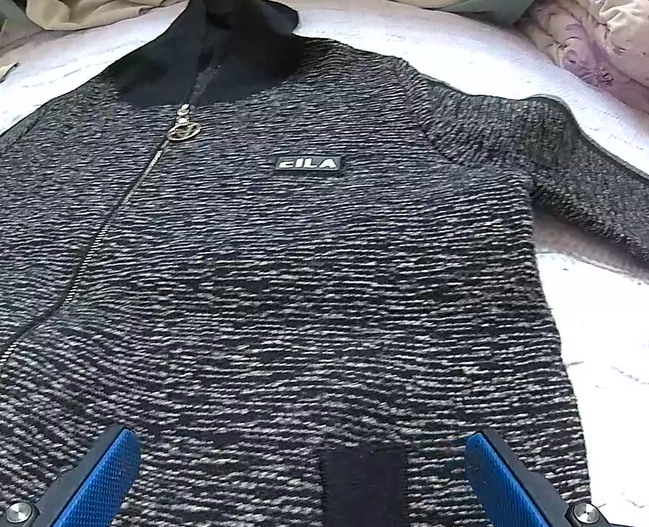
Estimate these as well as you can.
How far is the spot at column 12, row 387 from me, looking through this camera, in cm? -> Roughly 11 centimetres
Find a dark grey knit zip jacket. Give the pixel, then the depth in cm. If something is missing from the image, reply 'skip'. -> column 280, row 282, 17 centimetres
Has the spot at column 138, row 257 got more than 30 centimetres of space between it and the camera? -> Nope
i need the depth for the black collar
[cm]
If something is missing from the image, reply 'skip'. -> Roughly 39 centimetres
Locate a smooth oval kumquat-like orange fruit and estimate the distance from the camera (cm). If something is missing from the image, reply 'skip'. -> skip
